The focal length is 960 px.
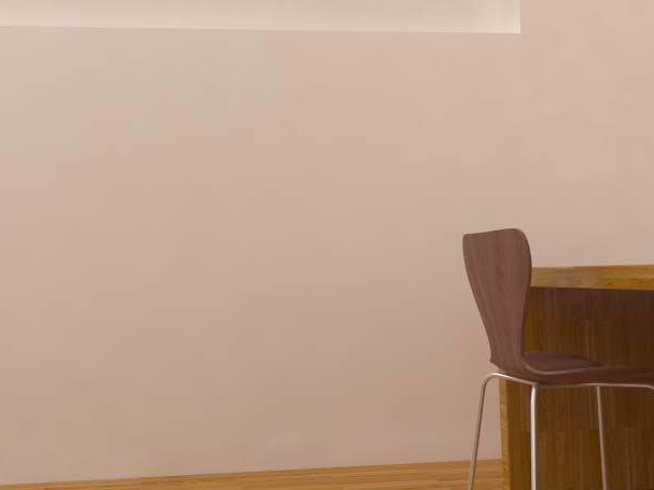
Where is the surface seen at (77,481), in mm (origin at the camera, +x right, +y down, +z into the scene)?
(-745, 706, 2845)

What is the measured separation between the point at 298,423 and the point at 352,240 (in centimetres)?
60

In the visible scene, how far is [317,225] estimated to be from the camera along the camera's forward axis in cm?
302

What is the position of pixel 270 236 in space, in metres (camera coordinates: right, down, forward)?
(-0.18, -0.03, 2.99)

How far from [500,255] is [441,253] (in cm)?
102

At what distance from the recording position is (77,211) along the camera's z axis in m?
2.88

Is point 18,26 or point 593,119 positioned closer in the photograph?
point 18,26

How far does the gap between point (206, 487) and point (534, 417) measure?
3.71 ft

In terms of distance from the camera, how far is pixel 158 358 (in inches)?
115

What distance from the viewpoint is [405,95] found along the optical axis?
3.09 meters

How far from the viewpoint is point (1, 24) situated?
3.07 metres

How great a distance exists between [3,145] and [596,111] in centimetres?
192

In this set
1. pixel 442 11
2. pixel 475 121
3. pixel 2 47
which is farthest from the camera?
pixel 442 11

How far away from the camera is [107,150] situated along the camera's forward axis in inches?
114

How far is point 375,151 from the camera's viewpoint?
307 cm

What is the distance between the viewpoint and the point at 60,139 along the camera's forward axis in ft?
9.45

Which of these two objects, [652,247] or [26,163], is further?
[652,247]

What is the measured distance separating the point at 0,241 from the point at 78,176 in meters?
0.30

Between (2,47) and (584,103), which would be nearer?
(2,47)

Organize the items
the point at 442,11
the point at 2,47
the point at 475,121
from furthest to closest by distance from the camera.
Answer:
the point at 442,11 > the point at 475,121 > the point at 2,47

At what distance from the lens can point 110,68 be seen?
291 centimetres

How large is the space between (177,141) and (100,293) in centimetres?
52

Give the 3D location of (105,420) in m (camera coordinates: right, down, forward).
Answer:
(-0.67, 0.53, 2.88)
